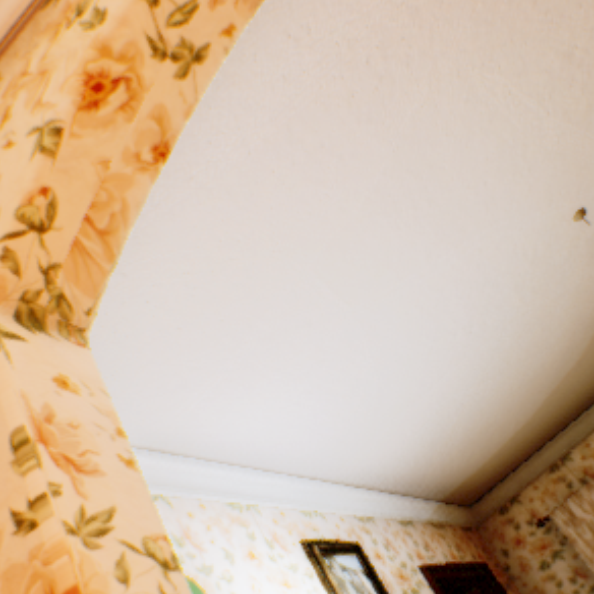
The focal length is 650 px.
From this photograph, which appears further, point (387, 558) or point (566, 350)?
point (566, 350)

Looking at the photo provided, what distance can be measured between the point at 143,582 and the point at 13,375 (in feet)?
1.83

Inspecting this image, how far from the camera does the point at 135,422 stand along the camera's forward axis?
12.1 ft

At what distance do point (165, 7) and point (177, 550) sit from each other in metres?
2.77

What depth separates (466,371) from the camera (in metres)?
5.08

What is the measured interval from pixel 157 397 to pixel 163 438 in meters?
0.39

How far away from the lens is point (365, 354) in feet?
14.0

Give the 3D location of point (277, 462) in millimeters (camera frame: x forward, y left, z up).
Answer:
(4691, 120, -1219)

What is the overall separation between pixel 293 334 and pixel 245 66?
63.2 inches

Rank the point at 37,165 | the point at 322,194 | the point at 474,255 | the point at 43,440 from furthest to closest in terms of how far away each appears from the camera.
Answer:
the point at 474,255 → the point at 322,194 → the point at 37,165 → the point at 43,440

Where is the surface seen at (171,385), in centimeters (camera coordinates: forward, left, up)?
(362, 64, -50)

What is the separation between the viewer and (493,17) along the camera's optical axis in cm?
291

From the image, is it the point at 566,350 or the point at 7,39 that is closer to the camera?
the point at 7,39

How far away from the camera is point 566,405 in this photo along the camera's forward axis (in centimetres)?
677

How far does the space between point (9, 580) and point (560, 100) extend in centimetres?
332

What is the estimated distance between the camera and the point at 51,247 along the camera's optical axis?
5.88 ft

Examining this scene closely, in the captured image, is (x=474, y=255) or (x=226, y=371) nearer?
(x=226, y=371)

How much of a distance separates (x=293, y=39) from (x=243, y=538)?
289 centimetres

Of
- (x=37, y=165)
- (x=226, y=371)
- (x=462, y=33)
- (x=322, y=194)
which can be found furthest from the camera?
(x=226, y=371)

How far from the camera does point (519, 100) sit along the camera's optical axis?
3.32 meters

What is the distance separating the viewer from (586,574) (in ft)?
21.7

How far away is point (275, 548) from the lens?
422 cm

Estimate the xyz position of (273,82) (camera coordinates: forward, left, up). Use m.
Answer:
(2.69, 0.06, 0.81)
